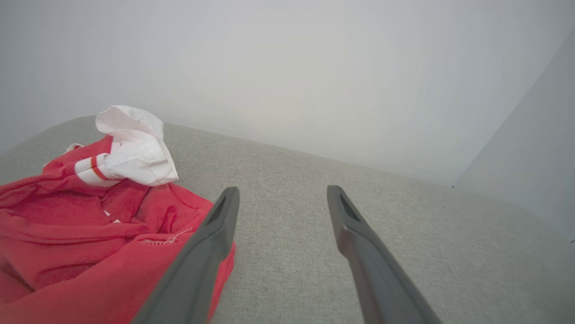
1. Judge whether the garment at (x=81, y=233) lies more than 0.3 metres away from the camera.
[1] No
[2] Yes
[1] No
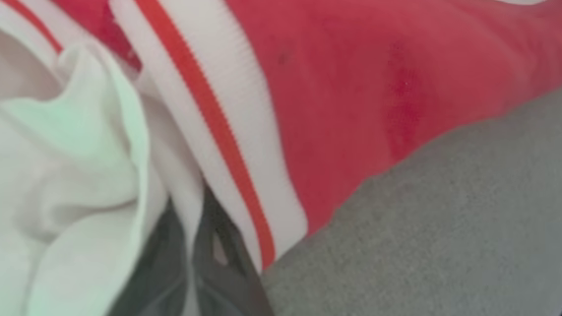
2. Judge whether the spot at pixel (x=519, y=229) lies more than 0.37 metres away from the camera.
[1] Yes
[2] No
[2] No
